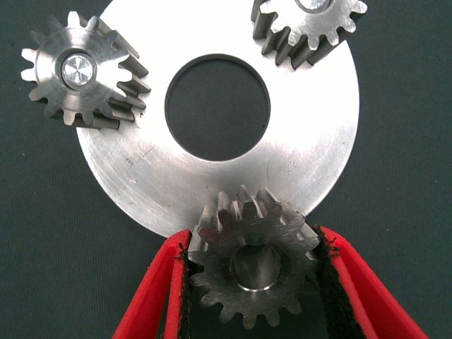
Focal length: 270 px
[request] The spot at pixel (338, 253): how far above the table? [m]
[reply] about 0.061 m
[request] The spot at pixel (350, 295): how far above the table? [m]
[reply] about 0.073 m
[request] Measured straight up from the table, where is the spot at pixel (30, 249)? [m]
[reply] about 0.000 m
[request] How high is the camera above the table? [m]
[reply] about 0.136 m
